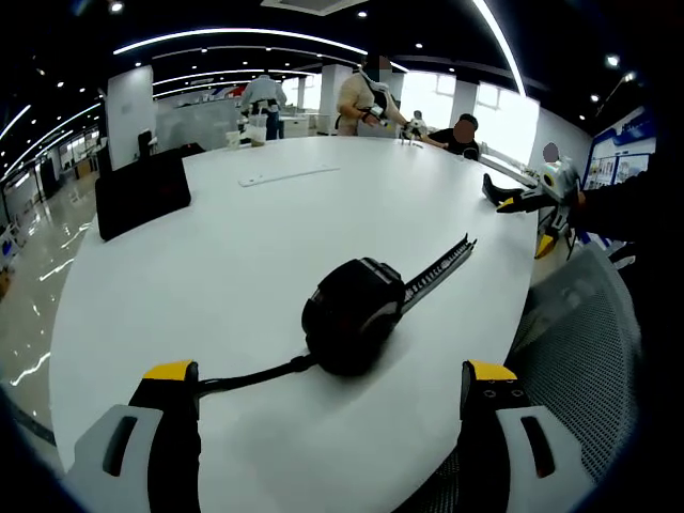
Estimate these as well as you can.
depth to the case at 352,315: 5.6 inches
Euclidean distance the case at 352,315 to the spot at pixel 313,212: 11.9 inches
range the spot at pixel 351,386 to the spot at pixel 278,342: 3.1 inches
